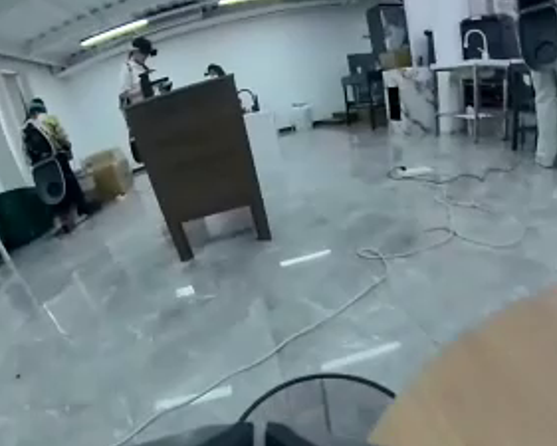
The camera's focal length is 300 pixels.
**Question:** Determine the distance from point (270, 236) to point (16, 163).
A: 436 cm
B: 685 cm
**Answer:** A: 436 cm

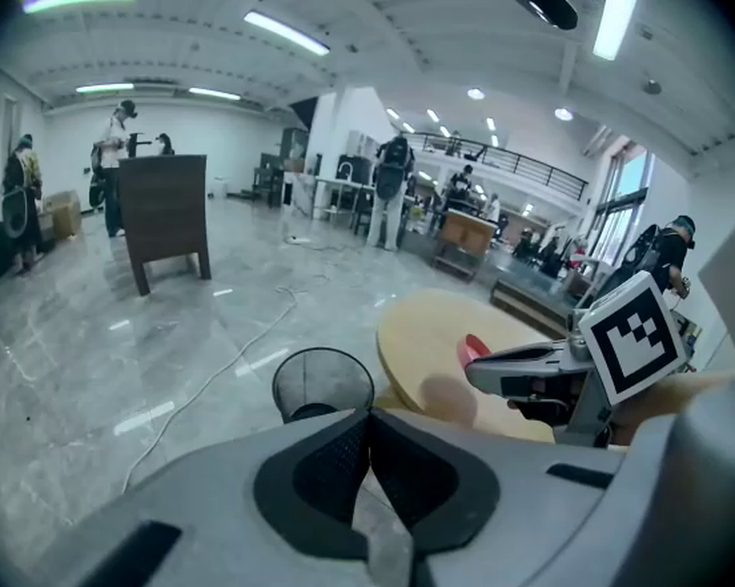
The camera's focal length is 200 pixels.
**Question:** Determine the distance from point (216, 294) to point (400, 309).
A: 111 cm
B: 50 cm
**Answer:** A: 111 cm

